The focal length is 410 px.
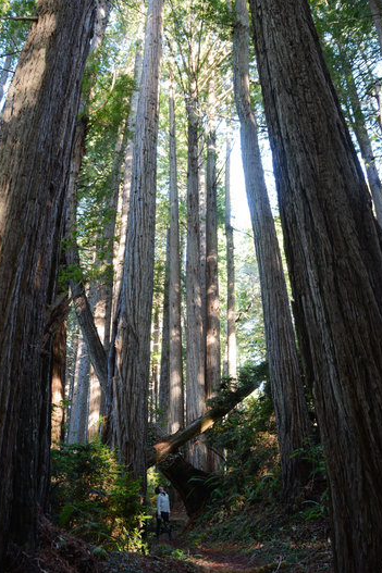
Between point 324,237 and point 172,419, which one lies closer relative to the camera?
point 324,237

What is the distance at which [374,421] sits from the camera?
217 cm

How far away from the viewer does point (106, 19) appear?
10.4 m

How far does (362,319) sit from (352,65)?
1515 cm

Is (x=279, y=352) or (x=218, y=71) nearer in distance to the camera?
(x=279, y=352)

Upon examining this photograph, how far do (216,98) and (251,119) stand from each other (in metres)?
9.30

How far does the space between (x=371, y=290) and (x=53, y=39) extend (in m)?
3.28

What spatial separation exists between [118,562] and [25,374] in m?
1.91

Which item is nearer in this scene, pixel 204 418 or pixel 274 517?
pixel 274 517

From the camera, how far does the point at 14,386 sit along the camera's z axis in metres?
2.60

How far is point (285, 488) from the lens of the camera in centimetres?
744

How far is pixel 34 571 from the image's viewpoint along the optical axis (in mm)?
2420

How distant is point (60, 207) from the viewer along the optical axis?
347cm

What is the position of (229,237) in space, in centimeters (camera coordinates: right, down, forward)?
(183, -235, 1985)

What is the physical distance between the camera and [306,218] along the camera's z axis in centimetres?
257

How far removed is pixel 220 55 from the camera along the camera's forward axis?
51.9ft

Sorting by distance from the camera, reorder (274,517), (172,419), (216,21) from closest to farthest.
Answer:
(274,517) → (216,21) → (172,419)

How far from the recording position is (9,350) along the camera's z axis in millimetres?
2600

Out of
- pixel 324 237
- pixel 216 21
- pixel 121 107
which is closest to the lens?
pixel 324 237

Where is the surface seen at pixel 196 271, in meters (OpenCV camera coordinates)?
(0.19, -0.53, 14.39)

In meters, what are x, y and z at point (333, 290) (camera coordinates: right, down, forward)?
(0.82, 0.02, 2.40)

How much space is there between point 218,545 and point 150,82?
30.0 ft

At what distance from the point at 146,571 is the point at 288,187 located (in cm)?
335
